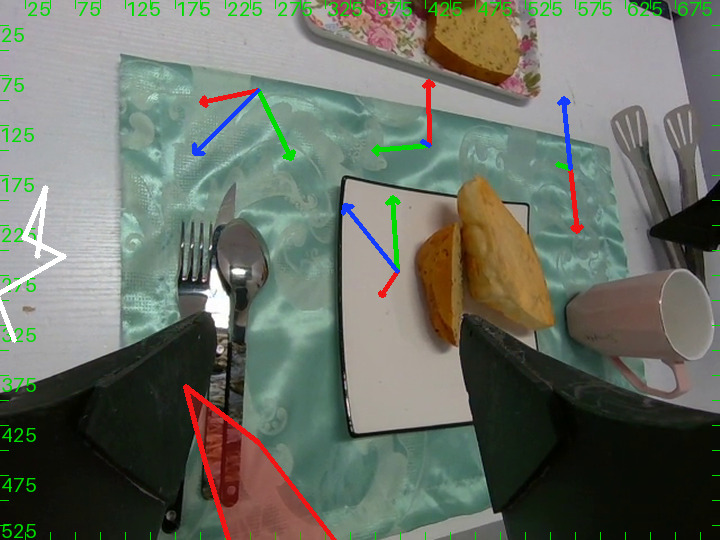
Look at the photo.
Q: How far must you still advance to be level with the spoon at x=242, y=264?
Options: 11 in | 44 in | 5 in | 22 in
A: 5 in
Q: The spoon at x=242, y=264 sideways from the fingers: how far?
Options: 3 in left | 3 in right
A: 3 in left
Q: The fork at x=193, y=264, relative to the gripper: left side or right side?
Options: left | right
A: left
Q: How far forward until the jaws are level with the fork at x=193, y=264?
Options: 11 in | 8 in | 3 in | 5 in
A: 5 in
